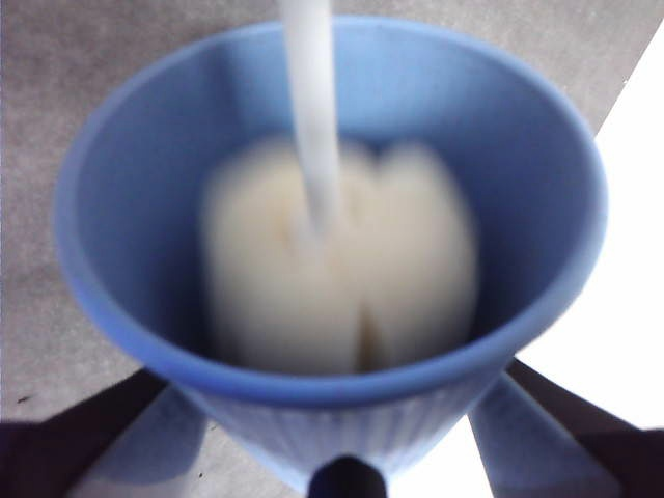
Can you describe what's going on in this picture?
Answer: A blue, round-rimmed container is seen from above, close to the camera, with something pale and cream-coloured inside and a blurry white stick-like thing reaching down into it. Parts of what look like gripper fingers show near the bottom edge. Behind it are a mottled grey surface and a bright white area on the right.
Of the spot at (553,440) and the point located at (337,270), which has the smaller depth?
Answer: Closer: the spot at (553,440)
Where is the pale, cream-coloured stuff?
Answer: Inside the round container
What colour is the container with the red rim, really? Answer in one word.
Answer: Blue
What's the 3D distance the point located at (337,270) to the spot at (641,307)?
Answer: Approximately 655 mm.
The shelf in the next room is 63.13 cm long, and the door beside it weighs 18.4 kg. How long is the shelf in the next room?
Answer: The shelf in the next room is 63.13 cm long.
